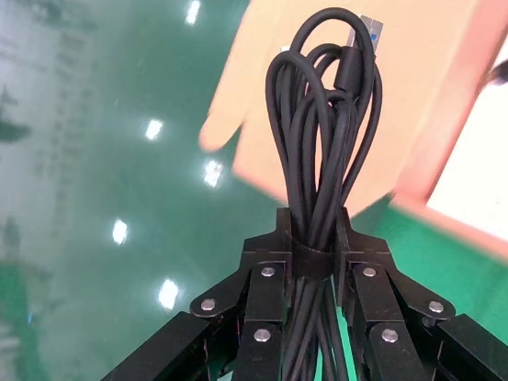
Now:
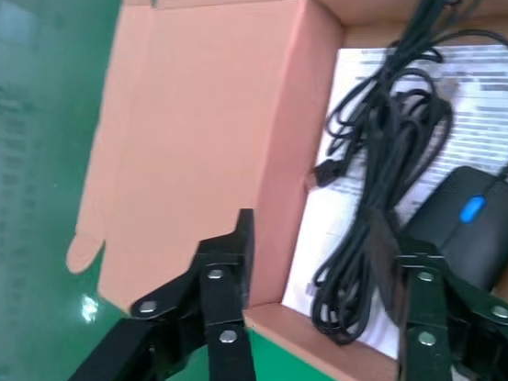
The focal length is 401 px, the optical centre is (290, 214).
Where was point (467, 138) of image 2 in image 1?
out of view
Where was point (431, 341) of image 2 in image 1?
on the gripper
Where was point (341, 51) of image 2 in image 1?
out of view
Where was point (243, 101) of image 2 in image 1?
out of view
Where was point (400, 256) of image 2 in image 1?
on the gripper
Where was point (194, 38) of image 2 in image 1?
out of view
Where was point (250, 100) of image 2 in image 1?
out of view
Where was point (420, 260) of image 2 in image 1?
on the gripper
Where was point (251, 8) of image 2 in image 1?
out of view
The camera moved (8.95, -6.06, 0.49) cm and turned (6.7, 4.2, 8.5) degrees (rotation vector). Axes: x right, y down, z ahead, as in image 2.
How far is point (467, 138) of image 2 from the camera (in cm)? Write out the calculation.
Same point in image 1: out of view, so can't triangulate
Depth: about 24.6 cm
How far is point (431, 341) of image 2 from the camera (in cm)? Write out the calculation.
Same point in image 1: it moves with the camera, so can't triangulate
Depth: about 9.2 cm
